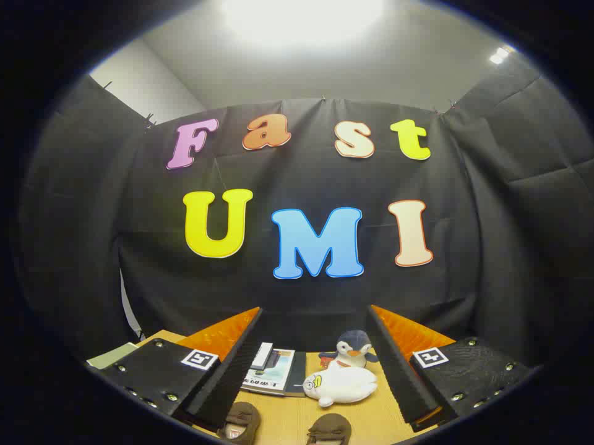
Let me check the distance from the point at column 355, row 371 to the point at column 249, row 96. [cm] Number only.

238.2

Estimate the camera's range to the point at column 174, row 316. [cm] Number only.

73.5

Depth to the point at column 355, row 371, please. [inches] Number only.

14.2

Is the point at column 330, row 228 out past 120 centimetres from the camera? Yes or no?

no

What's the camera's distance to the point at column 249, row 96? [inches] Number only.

64.8

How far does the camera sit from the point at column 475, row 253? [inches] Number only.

25.3

